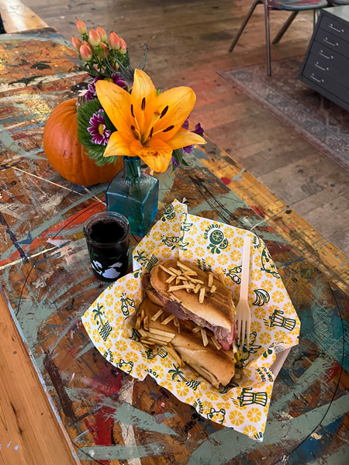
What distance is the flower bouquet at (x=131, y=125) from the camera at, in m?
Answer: roughly 0.725 metres
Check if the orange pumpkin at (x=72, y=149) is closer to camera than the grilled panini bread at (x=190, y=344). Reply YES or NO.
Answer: NO
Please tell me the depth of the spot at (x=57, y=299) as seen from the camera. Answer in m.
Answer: roughly 0.805 metres
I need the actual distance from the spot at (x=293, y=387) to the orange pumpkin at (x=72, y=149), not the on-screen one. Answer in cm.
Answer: roughly 52.6 centimetres
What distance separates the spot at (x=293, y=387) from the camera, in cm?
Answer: roughly 74.5 centimetres
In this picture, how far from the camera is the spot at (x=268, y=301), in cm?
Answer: roughly 76.5 centimetres
